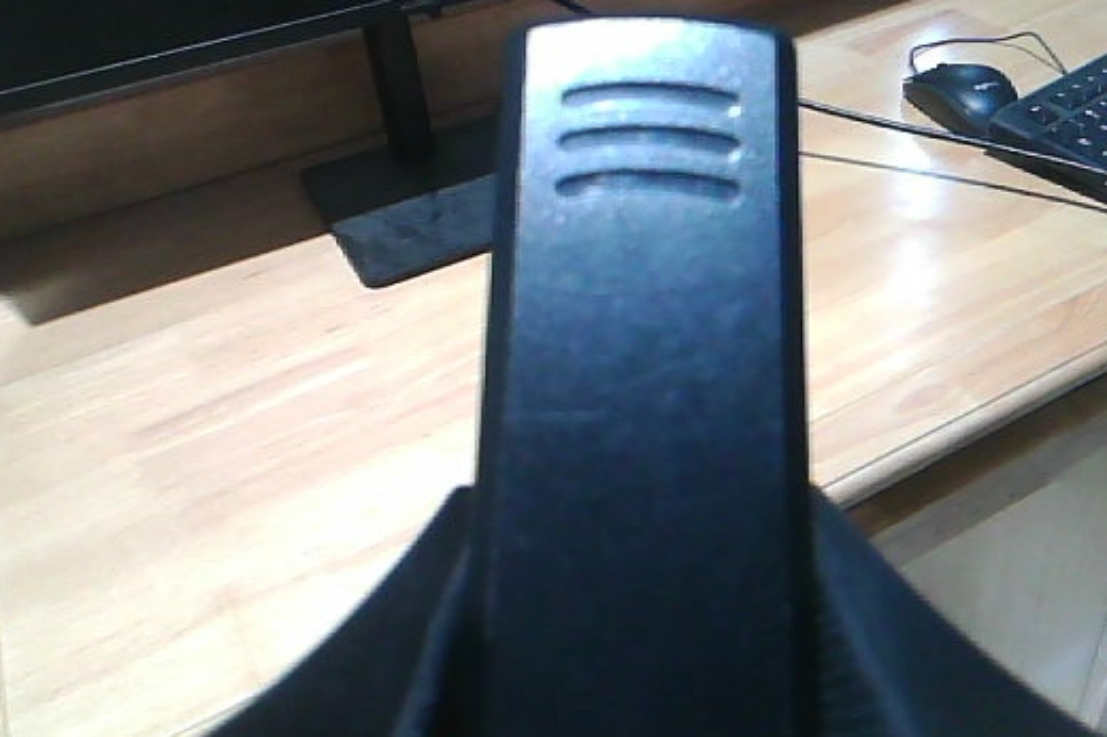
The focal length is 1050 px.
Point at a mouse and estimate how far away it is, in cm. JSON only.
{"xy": [961, 94], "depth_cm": 80.1}
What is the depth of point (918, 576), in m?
0.625
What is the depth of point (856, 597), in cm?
9.5
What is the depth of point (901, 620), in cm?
9.1
